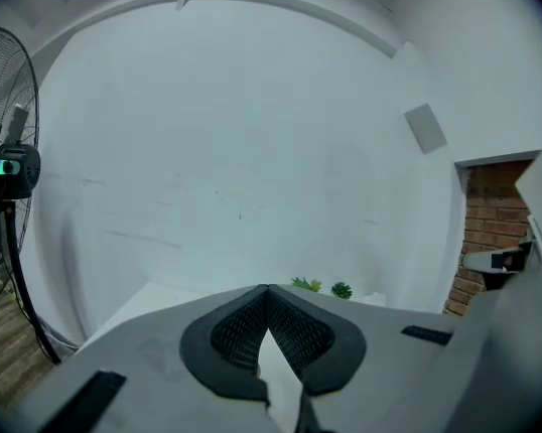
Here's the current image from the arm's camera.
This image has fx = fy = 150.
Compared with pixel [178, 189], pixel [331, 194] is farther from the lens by 4 inches.
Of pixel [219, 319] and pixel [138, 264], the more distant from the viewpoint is pixel [138, 264].
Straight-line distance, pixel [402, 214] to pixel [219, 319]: 30 inches.
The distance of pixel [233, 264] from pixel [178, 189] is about 10 inches.
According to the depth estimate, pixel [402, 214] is 22 inches from the camera.
